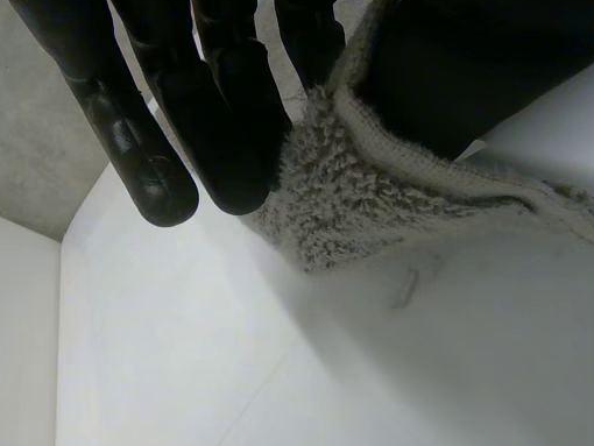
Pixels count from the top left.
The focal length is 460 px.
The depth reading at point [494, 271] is 14.1 cm.
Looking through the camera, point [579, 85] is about 14.4 cm away.
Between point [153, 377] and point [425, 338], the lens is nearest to point [425, 338].
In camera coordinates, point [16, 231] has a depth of 60.0 cm.
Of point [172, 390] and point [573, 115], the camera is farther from point [172, 390].
